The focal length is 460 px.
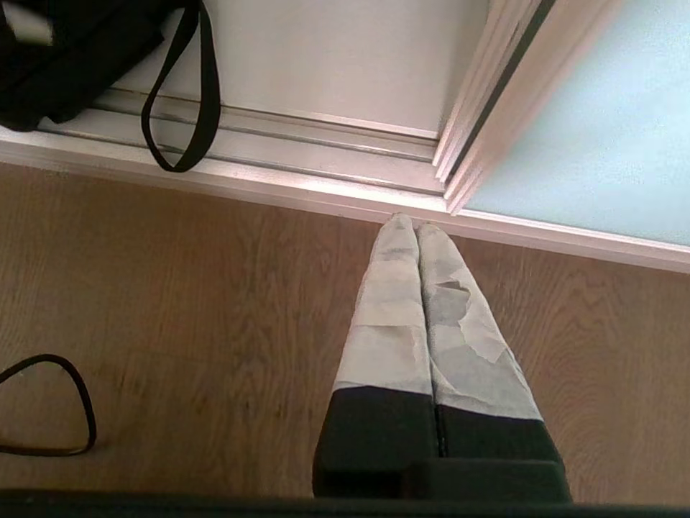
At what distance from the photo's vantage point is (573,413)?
618 mm

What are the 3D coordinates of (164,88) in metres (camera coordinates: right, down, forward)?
(-0.237, -0.224, 0.609)

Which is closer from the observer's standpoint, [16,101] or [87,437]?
[16,101]

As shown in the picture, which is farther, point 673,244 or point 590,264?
point 590,264

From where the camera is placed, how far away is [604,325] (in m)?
0.640

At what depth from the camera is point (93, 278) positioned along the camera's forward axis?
0.647 m

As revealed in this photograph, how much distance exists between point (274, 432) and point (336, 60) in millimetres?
502

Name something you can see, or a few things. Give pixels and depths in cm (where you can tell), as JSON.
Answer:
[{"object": "black cable", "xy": [16, 403]}, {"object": "frosted teal door", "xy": [663, 121], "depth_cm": 28.8}, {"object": "floor track", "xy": [310, 154], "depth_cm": 59.8}]

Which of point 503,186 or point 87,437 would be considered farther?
point 87,437

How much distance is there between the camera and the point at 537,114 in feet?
1.001

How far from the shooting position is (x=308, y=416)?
61.8 centimetres

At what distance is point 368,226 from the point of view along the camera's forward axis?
656 millimetres

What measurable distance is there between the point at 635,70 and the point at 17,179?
2.489 ft

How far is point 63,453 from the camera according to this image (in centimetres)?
61.2

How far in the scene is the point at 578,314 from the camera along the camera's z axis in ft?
2.114

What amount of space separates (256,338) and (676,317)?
2.002ft

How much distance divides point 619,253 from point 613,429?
0.247 m

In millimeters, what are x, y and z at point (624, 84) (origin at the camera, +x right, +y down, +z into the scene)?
(165, -103, 258)
